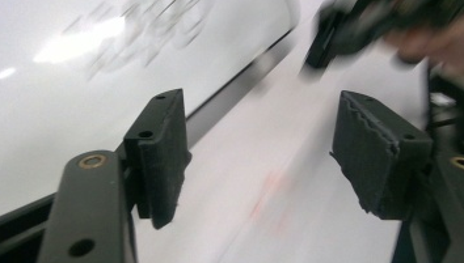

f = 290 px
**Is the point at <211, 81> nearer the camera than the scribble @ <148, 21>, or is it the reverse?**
the scribble @ <148, 21>

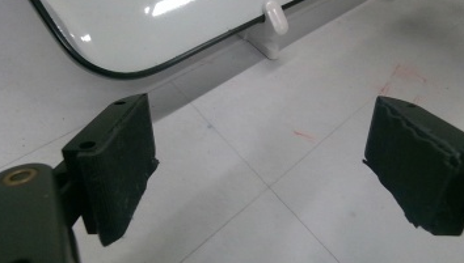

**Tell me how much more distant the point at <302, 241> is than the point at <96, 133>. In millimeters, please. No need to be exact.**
about 63 mm

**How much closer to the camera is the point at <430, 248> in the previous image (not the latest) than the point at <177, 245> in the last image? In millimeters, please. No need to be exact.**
71 mm

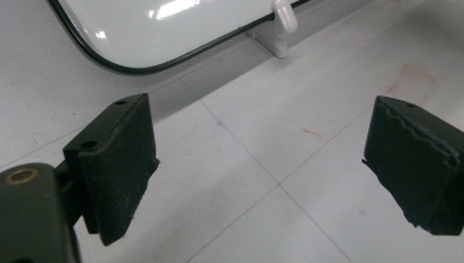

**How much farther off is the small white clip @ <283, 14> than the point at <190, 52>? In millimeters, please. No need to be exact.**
about 24 mm

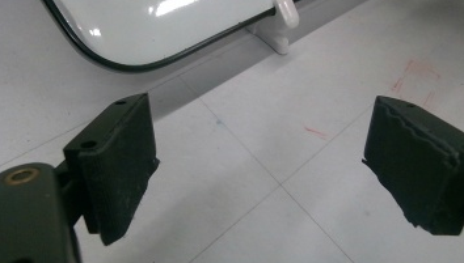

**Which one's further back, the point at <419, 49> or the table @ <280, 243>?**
the point at <419, 49>

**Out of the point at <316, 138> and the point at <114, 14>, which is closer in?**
the point at <114, 14>

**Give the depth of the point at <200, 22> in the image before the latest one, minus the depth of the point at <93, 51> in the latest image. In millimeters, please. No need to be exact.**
28 mm

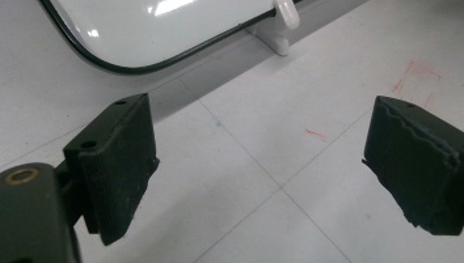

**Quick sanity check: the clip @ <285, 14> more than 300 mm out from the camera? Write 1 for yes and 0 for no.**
0

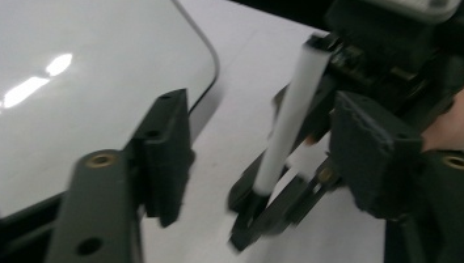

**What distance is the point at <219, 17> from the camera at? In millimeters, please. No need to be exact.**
about 430 mm

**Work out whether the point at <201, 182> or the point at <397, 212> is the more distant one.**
the point at <201, 182>

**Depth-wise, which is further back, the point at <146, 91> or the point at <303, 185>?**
the point at <146, 91>

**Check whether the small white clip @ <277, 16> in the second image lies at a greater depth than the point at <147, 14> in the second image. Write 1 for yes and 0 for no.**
1

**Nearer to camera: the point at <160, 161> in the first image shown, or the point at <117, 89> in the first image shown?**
the point at <160, 161> in the first image shown

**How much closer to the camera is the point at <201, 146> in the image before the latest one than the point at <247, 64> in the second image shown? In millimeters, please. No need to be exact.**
46 mm

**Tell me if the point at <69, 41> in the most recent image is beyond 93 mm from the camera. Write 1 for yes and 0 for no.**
1

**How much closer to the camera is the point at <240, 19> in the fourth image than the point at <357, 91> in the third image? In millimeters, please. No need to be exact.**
33 mm

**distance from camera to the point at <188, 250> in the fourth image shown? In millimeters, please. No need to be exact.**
about 128 mm

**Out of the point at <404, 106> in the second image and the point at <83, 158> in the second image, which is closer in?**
the point at <83, 158> in the second image

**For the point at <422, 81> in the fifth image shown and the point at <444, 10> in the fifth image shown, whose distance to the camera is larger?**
the point at <444, 10> in the fifth image shown

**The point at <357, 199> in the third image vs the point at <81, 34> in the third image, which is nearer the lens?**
the point at <81, 34> in the third image

